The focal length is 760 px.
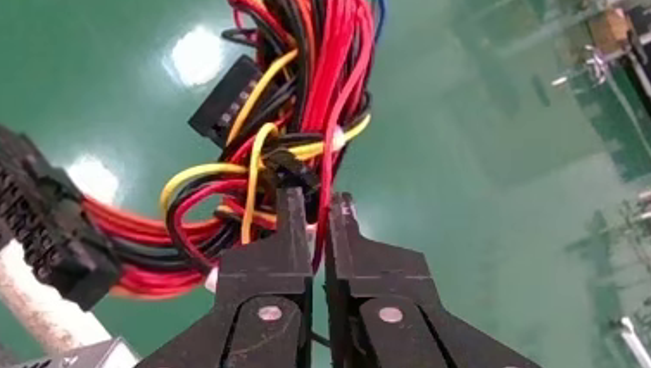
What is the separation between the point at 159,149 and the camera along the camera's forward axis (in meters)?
1.750

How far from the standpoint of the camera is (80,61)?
1.635 m

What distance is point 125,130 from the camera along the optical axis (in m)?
1.678

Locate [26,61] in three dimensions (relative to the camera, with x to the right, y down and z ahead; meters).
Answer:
(-0.614, -0.251, 1.506)

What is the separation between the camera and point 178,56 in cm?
195.6

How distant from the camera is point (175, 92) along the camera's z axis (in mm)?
1878

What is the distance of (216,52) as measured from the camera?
2106 mm

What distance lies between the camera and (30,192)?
29.7 centimetres

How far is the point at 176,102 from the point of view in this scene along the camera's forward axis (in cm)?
187.0

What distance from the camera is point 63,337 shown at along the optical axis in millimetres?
328
